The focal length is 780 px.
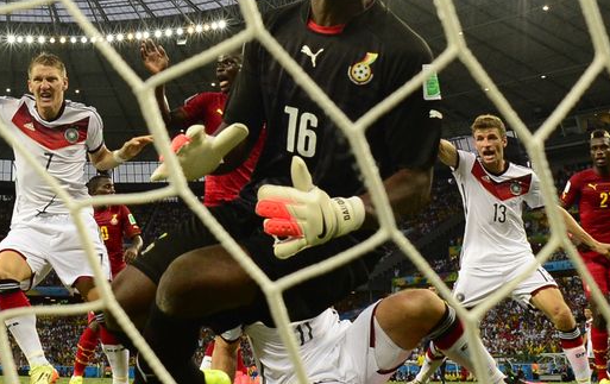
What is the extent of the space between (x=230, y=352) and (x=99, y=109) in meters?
28.4

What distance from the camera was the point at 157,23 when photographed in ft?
83.9

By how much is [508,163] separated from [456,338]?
2.57 meters

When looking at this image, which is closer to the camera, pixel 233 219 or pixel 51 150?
pixel 233 219

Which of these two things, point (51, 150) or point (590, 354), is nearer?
point (51, 150)

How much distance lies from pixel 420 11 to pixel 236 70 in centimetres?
1896

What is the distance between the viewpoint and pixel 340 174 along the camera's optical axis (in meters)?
2.68

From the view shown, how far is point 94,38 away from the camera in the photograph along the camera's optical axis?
1.46 metres

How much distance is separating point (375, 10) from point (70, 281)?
9.82 ft

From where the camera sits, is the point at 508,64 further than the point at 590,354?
Yes

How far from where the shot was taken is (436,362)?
5.68 m

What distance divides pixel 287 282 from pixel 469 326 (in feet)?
1.13

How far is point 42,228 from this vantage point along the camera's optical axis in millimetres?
4936

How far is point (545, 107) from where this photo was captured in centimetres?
3054

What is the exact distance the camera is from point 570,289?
2447 centimetres

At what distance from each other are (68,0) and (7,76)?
2986 centimetres

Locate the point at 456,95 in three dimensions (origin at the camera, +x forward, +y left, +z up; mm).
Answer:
(29641, -5760, 3673)

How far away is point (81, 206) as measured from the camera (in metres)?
1.44

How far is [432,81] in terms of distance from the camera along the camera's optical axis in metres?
2.51

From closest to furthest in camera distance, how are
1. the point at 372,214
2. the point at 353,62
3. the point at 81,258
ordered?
the point at 372,214
the point at 353,62
the point at 81,258

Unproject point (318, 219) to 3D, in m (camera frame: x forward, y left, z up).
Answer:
(1.84, -0.03, -0.06)

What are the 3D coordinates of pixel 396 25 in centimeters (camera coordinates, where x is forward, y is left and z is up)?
(275, -32, 59)

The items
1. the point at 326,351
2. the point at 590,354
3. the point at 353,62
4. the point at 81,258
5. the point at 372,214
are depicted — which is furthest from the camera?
the point at 590,354
